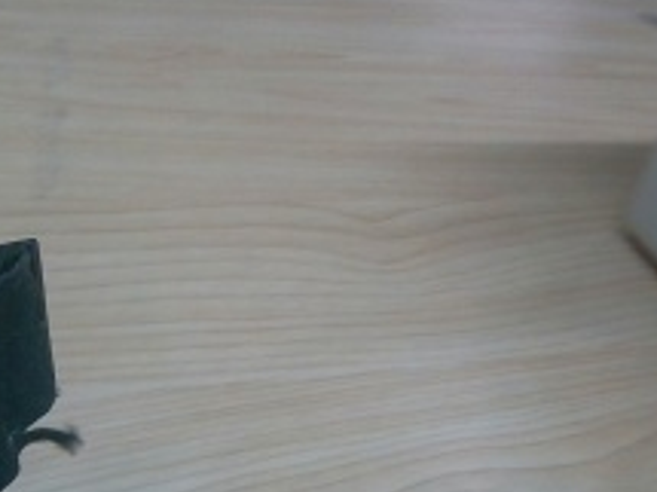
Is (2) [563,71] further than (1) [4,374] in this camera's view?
Yes

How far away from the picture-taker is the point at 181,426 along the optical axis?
16.6 centimetres

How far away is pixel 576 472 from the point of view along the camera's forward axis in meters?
0.17

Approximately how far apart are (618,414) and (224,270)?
0.13 meters

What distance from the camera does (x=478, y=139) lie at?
12.84 inches

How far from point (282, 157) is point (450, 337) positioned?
0.11 metres

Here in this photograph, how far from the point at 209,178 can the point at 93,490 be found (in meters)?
0.14

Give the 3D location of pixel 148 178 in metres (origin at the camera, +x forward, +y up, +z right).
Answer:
(0.252, 0.026, -0.069)

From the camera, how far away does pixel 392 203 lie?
26.6 cm

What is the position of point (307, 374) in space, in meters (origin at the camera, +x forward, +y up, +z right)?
(0.187, -0.036, -0.006)

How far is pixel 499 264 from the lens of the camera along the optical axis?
0.24 m

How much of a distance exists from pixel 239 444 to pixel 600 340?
0.411 ft

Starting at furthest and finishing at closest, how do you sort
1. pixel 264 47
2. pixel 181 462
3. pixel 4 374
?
pixel 264 47 → pixel 181 462 → pixel 4 374

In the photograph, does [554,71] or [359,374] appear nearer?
[359,374]

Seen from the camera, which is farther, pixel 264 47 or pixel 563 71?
pixel 563 71

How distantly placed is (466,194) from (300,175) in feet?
0.23

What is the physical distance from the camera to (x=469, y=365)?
0.20m

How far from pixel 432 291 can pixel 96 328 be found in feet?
0.36

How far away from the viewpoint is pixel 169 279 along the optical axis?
0.21 meters

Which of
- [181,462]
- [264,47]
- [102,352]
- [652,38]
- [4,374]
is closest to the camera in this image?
[4,374]

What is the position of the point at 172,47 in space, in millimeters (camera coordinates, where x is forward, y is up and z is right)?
(357, 108, -85)

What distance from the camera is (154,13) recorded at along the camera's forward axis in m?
0.39

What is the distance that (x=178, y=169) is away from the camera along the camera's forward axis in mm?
261
